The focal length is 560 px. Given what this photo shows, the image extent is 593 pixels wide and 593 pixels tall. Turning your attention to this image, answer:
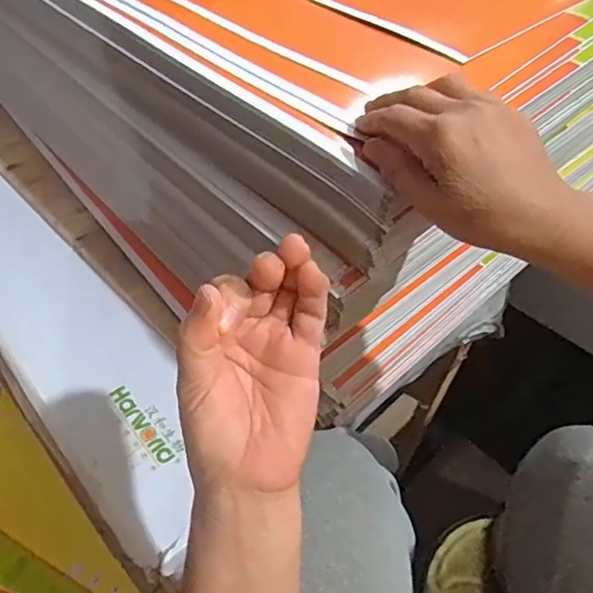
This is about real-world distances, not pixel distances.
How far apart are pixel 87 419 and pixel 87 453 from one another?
0.100ft

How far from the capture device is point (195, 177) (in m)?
0.466

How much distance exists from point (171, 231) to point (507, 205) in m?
0.363

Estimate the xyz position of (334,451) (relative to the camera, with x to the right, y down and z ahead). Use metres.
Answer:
(0.029, 0.123, 0.458)

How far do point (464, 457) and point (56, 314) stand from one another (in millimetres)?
1033

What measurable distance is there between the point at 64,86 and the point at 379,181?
1.405ft

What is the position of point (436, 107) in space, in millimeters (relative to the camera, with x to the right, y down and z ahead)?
(80, -109, 317)

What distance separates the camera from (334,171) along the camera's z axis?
0.360 m

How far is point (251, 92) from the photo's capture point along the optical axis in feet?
1.309

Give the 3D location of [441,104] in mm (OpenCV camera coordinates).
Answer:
(82, -110, 316)

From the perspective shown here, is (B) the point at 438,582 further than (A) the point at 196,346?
Yes

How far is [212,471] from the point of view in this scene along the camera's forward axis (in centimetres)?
28.4

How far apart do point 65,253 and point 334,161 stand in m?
0.435

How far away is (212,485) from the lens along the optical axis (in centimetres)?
28.8

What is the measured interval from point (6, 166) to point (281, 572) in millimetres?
694

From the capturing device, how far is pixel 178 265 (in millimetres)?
605

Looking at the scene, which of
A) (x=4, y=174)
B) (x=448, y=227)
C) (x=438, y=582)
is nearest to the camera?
(x=448, y=227)

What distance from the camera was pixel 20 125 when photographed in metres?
0.781

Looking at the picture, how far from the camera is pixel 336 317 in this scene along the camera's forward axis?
413mm

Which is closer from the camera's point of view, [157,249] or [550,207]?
[550,207]

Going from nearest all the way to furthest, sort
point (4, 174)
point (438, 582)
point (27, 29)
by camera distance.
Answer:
point (27, 29)
point (4, 174)
point (438, 582)

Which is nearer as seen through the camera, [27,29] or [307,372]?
[307,372]

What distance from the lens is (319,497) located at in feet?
1.364
